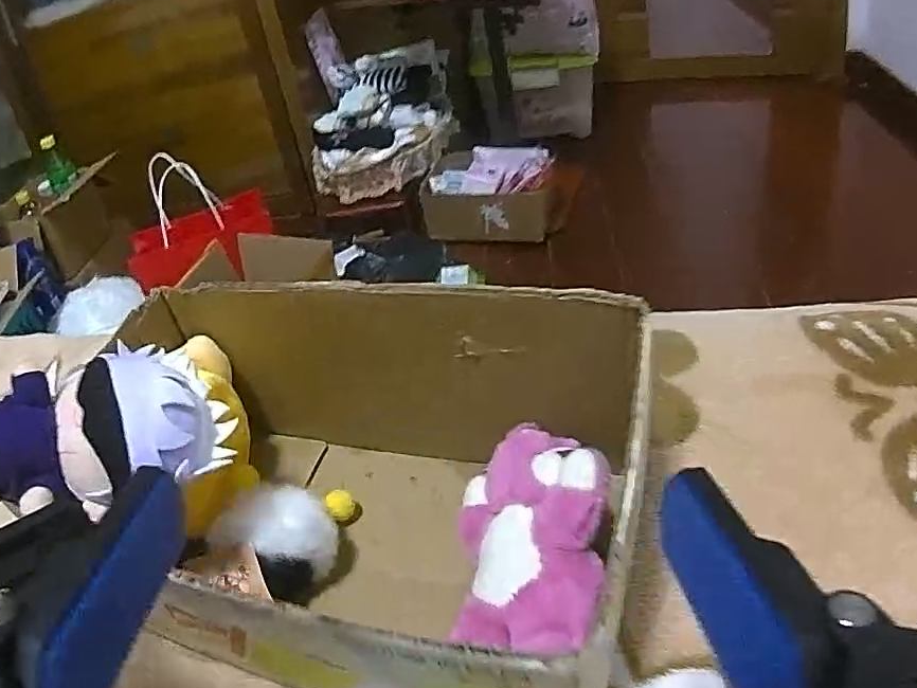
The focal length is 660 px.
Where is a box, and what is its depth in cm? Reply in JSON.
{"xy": [516, 217], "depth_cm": 119.1}
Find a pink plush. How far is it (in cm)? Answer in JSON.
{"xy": [533, 512], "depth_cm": 24.2}
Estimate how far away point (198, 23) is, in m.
1.26
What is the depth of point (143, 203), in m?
1.45
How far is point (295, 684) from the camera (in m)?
0.23
